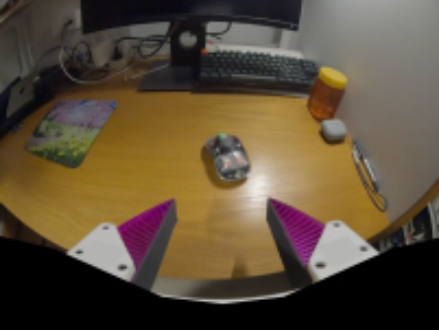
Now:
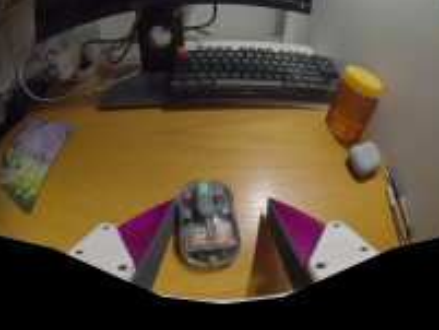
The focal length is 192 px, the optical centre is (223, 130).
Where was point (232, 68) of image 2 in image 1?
[242, 67]
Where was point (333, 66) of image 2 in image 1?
[316, 68]
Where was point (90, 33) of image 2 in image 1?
[123, 32]
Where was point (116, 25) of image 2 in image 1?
[147, 28]
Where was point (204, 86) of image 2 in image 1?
[222, 77]
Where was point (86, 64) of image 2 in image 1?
[118, 56]
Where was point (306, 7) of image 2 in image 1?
[294, 26]
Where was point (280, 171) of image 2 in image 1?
[273, 132]
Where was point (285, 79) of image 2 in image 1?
[278, 75]
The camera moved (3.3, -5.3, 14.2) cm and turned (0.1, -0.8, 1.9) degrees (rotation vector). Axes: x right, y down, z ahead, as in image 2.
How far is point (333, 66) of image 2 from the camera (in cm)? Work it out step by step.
Same point in image 1: (316, 68)
Lens distortion: too large to triangulate
Depth: about 37.3 cm
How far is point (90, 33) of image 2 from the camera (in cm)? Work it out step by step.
Same point in image 1: (123, 32)
Lens distortion: too large to triangulate
Depth: about 41.1 cm
